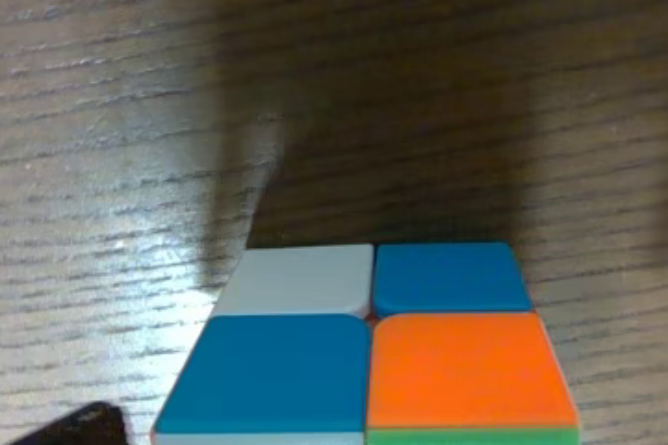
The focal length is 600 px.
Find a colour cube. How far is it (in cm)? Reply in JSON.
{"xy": [355, 444], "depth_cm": 6.8}
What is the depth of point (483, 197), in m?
0.109
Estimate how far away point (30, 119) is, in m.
0.105
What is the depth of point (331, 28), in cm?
9.8
